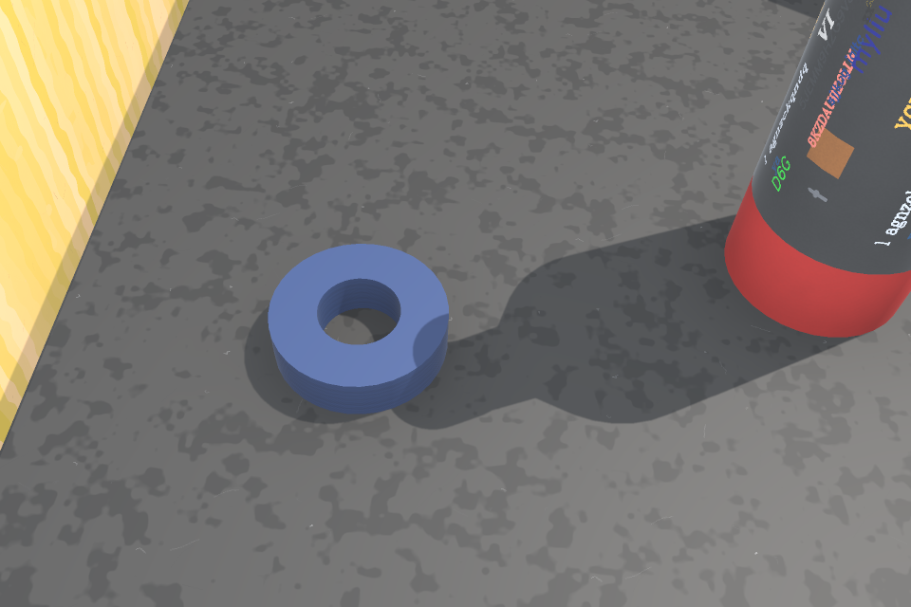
Estimate the distance between the camera and the spot at 474,260. Reply in plain English.
Answer:
Somewhere near 0.375m.
Depth check: which is nearer the camera, the spot at 440,25 or the spot at 860,86? Reply in plain English.
Answer:
The spot at 860,86, I think.
how far apart the spot at 474,260 and the spot at 763,158
Reply in plain English.
Answer:
0.123m
